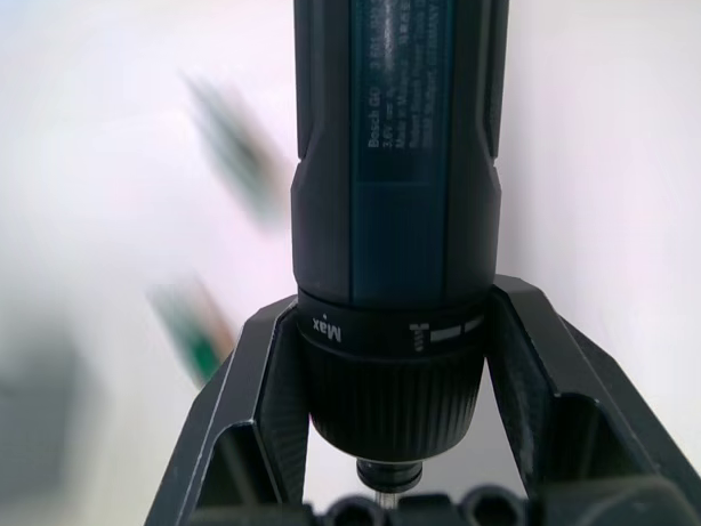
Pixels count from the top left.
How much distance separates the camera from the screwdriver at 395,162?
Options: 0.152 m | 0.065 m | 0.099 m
0.065 m

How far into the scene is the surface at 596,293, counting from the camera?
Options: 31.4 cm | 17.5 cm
17.5 cm

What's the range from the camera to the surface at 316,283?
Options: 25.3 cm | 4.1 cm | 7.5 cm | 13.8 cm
7.5 cm

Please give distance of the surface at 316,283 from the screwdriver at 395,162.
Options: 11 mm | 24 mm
24 mm

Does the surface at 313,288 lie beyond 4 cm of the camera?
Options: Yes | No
Yes

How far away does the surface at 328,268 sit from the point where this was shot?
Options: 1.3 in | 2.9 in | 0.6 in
2.9 in

